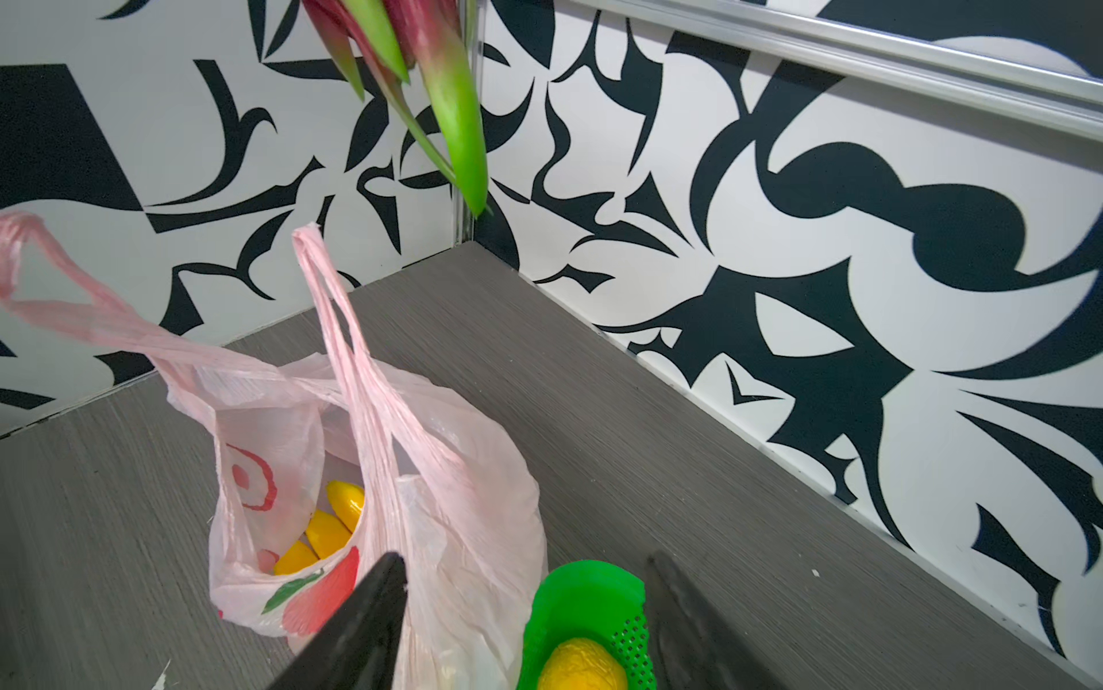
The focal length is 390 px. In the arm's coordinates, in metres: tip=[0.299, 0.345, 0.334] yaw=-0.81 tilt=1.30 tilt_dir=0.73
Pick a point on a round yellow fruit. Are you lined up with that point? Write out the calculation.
Round yellow fruit: pixel (579, 667)
Spot straight below the gripper: below the image
Error right in the image ≈ 0.074 m
Error up in the image ≈ 0.027 m
Image right, in the arm's axes = (cos(yaw), sin(yaw)) = (cos(-0.81), sin(-0.81)) = (0.689, -0.724)
Image up, in the arm's axes = (-sin(yaw), cos(yaw)) = (0.724, 0.689)
Move = error right · image right + error up · image up = 0.074 · (0.689, -0.724) + 0.027 · (0.724, 0.689) = (0.071, -0.035) m
New position = tip + move = (0.299, 0.345) + (0.071, -0.035) = (0.370, 0.310) m
Distance to move = √(0.071² + (-0.035)²) = 0.079 m
Lined up (within 0.02 m)? 0.079 ≥ 0.02, so no
